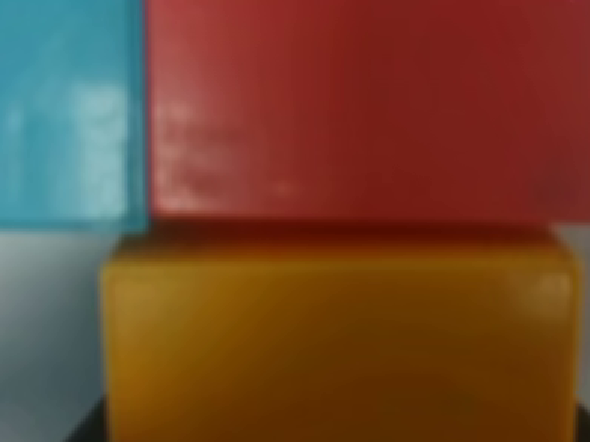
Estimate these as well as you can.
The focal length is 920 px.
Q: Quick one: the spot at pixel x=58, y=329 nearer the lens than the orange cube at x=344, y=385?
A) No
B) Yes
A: A
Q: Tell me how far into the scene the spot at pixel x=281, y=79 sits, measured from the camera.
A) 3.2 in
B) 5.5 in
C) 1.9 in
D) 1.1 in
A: A
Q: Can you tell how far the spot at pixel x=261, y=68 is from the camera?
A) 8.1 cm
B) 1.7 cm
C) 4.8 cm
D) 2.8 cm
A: A
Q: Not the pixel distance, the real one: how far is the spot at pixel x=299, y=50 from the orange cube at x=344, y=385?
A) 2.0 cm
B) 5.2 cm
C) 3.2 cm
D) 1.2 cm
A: C
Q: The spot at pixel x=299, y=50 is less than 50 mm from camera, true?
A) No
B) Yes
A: A
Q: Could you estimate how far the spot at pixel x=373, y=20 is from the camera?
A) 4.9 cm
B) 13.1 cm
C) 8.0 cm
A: C
